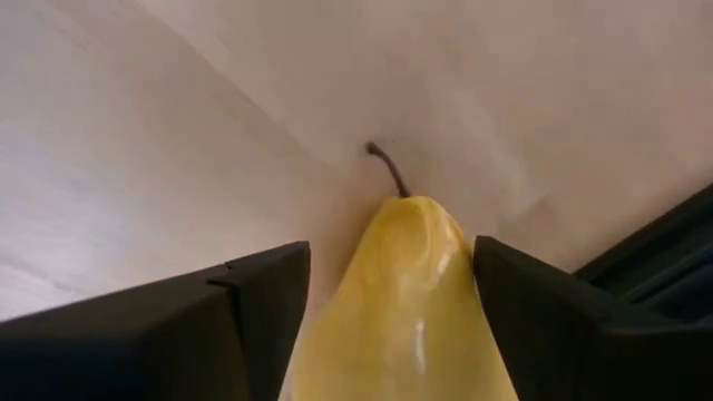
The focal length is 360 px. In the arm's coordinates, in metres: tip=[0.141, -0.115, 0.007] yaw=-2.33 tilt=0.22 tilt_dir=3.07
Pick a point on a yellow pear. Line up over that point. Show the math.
Yellow pear: pixel (407, 301)
Going straight down, the gripper lands at: (389, 262)
Error right in the image ≈ 0.003 m
Error up in the image ≈ -0.006 m
Image right, in the arm's axes = (cos(yaw), sin(yaw)) = (cos(-2.33), sin(-2.33)) = (-0.688, -0.725)
Image up, in the arm's axes = (-sin(yaw), cos(yaw)) = (0.725, -0.688)
Move = error right · image right + error up · image up = 0.003 · (-0.688, -0.725) + (-0.006) · (0.725, -0.688) = (-0.006, 0.002) m
Target = tip + move = (0.141, -0.115) + (-0.006, 0.002) = (0.135, -0.113) m
Length of the move = √((-0.006)² + 0.002²) = 0.006 m
Lined up before the move (within 0.02 m)? 0.006 < 0.02, so yes
